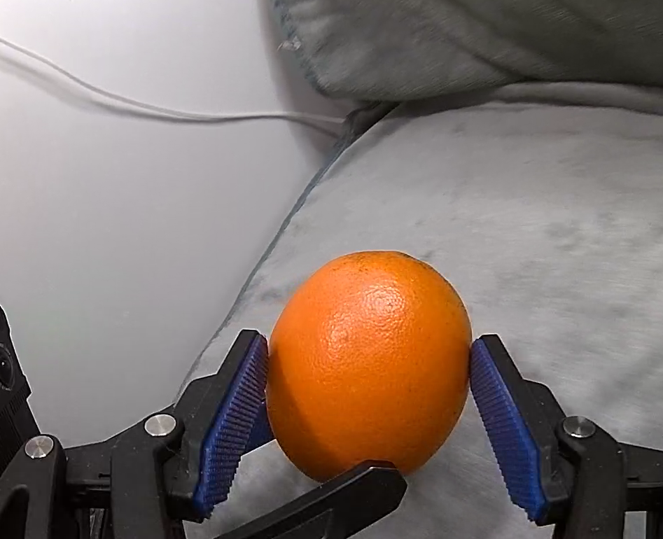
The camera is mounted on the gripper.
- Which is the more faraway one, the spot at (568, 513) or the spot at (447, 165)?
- Comparing the spot at (568, 513) with the spot at (447, 165), the object at greater depth is the spot at (447, 165).
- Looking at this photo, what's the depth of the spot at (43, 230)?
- Along the camera's viewing axis, the spot at (43, 230) is 29.7 cm out.
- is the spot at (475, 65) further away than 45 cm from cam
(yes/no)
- No.
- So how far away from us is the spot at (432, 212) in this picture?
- Along the camera's viewing axis, the spot at (432, 212) is 28.3 cm out.
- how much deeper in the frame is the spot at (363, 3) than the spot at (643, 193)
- Along the optical axis, the spot at (363, 3) lies beyond the spot at (643, 193) by 11.6 cm.
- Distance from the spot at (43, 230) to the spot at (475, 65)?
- In the real scene, the spot at (475, 65) and the spot at (43, 230) are separated by 36.5 cm, point to point.
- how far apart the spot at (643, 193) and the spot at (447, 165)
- distance from the spot at (643, 193) to the spot at (447, 165) is roughly 14.7 cm
